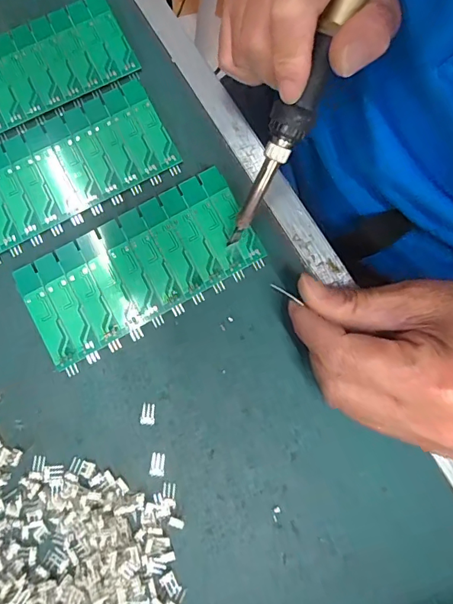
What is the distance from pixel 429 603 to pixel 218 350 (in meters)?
0.158

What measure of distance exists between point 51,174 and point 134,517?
196 millimetres

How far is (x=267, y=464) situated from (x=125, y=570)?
0.294 feet

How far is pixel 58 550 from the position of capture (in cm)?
24.9

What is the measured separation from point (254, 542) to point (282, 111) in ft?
0.734

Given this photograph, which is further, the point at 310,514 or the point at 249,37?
the point at 310,514

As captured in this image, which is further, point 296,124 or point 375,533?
point 375,533

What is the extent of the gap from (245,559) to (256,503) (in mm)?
27

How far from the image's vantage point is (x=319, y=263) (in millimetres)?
277

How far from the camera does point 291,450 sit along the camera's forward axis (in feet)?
0.896

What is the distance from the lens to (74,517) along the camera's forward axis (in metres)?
0.247

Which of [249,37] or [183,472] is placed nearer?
[249,37]

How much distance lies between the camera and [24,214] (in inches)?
9.67

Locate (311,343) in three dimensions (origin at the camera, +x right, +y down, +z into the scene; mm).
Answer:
(38, 16, 233)

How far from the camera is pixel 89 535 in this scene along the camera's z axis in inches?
9.77

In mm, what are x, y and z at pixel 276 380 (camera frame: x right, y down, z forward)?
(24, 39, 273)

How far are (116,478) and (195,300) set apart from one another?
0.342 feet

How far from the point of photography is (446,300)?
0.746 feet

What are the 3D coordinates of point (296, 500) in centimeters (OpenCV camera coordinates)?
(3.2, 9.9, 27.0)

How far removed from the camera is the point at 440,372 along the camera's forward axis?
0.206 metres

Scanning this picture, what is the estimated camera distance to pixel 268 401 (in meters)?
0.272
